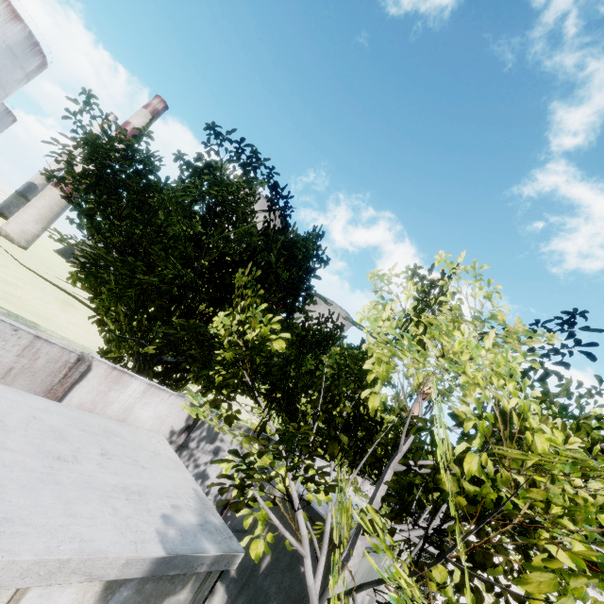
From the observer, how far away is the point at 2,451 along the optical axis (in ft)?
7.73

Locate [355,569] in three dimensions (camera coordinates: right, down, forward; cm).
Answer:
(74, 371, 418)

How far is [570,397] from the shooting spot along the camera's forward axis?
14.4 feet

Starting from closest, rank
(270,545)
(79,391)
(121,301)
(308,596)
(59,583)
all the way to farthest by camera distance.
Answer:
(59,583)
(79,391)
(308,596)
(270,545)
(121,301)

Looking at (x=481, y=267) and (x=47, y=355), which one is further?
(x=47, y=355)

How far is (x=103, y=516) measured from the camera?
2.40 m

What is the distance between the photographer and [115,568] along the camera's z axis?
2.16 meters

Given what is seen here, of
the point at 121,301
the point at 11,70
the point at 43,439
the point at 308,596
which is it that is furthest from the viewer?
the point at 11,70

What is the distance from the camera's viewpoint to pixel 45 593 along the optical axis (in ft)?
6.40

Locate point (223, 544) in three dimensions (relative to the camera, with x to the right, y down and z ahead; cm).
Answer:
(-80, 247, 308)

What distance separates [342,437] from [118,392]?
4280 millimetres

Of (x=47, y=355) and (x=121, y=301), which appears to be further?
(x=121, y=301)

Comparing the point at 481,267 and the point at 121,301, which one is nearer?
the point at 481,267

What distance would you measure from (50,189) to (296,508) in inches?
2718

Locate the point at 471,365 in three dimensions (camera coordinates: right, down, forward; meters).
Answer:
(1.64, 0.62, 2.92)

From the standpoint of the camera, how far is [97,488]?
2.66 meters

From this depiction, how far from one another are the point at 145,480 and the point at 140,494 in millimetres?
308

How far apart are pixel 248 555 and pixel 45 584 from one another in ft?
19.3

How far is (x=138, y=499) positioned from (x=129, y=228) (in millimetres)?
6653

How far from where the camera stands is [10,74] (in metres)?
61.7

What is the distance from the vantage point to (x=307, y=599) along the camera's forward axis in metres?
5.54

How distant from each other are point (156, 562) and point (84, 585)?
1.55ft

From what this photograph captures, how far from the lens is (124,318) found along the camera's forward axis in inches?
282
